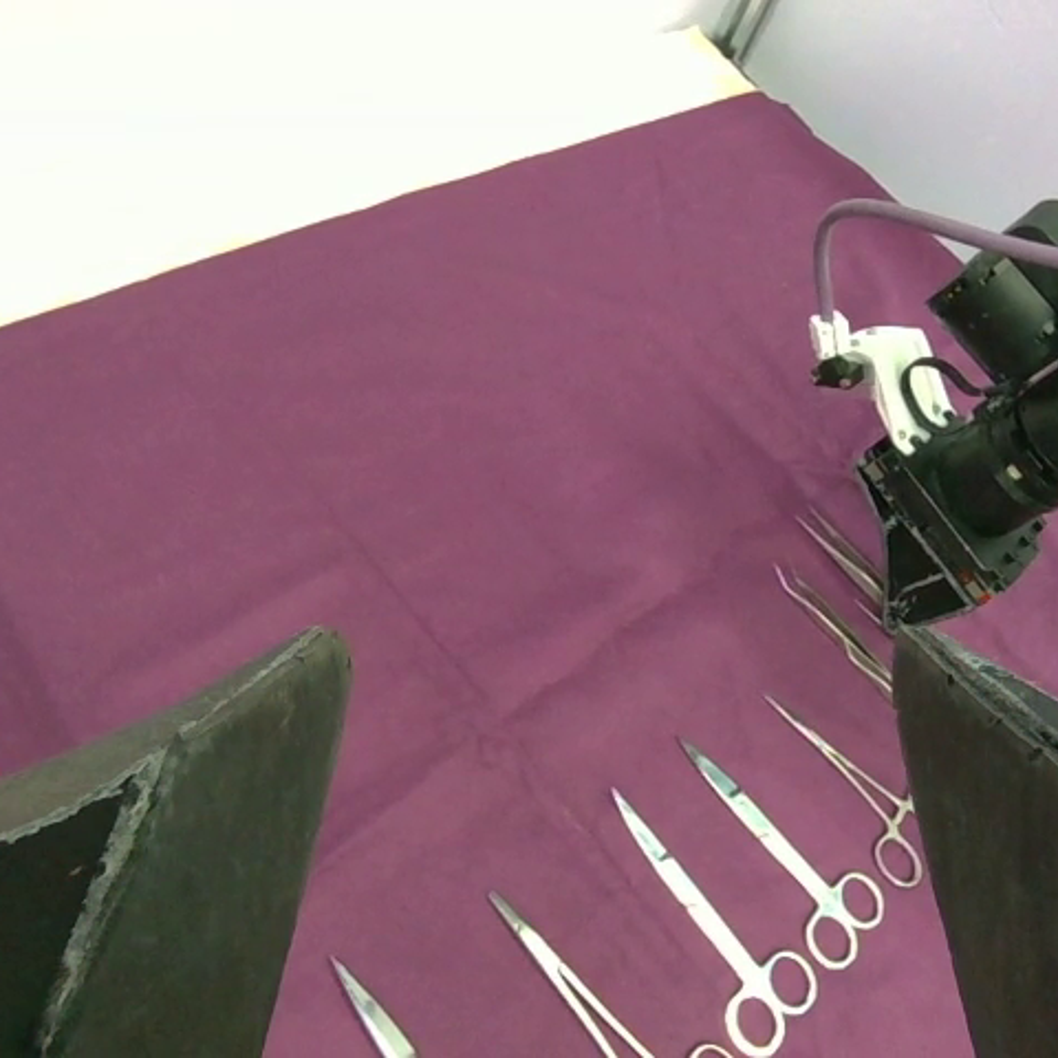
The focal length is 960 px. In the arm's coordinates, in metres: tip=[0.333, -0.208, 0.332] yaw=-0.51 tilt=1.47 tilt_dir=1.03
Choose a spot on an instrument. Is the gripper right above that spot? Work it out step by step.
Instrument: pixel (754, 970)
Going straight down, the gripper lands at: (388, 971)
Error right in the image: about 0.169 m
Error up in the image: about 0.010 m
Image right, in the arm's axes = (cos(yaw), sin(yaw)) = (cos(-0.51), sin(-0.51)) = (0.873, -0.488)
Image up, in the arm's axes = (-sin(yaw), cos(yaw)) = (0.488, 0.873)
Move = error right * image right + error up * image up = 0.169 * (0.873, -0.488) + 0.010 * (0.488, 0.873) = (0.152, -0.074) m
New position = tip + move = (0.333, -0.208) + (0.152, -0.074) = (0.485, -0.282) m
Distance to move = sqrt(0.152^2 + (-0.074)^2) = 0.169 m
Lined up (within 0.02 m)? 0.169 >= 0.02, so no
